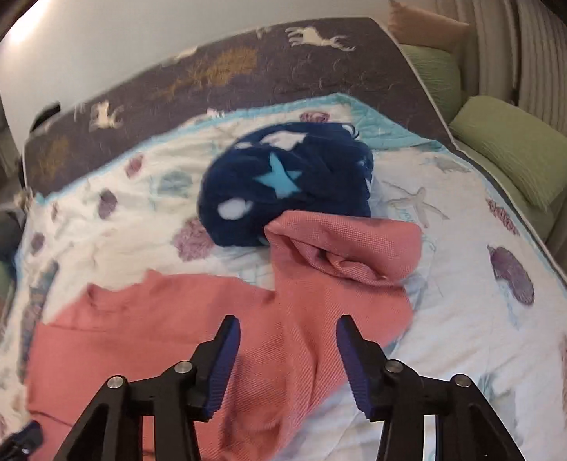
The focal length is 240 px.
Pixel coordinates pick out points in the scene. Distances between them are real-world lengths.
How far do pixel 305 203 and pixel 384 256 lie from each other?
0.093 metres

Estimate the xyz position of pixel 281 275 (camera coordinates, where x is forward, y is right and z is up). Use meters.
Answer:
(0.207, -0.002, -0.039)

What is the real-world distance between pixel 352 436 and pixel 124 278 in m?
0.318

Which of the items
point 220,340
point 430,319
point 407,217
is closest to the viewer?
point 220,340

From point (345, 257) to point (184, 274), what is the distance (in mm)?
164

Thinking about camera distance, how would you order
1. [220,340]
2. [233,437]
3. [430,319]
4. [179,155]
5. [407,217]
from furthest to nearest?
[179,155] > [407,217] > [430,319] > [233,437] > [220,340]

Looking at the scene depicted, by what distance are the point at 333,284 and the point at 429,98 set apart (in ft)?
2.767

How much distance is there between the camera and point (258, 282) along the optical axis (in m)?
0.229

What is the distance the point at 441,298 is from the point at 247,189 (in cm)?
21.2

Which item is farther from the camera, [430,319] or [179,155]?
[179,155]

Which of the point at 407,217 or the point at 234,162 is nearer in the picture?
the point at 234,162

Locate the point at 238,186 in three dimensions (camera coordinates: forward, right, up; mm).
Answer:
(231, -44, 44)

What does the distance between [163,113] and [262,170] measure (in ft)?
2.524

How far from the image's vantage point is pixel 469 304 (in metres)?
0.176

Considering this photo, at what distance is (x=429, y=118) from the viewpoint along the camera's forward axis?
25.20 inches

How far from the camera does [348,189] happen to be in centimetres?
21.3

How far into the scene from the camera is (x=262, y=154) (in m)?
0.227

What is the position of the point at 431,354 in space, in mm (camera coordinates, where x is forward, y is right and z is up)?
(144, 115, -93)

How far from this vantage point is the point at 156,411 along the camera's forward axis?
0.049 metres

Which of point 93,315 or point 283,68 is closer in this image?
point 93,315

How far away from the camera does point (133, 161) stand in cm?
65.0

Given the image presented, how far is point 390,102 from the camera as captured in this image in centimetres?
66.1

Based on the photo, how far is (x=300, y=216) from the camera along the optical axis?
198 mm
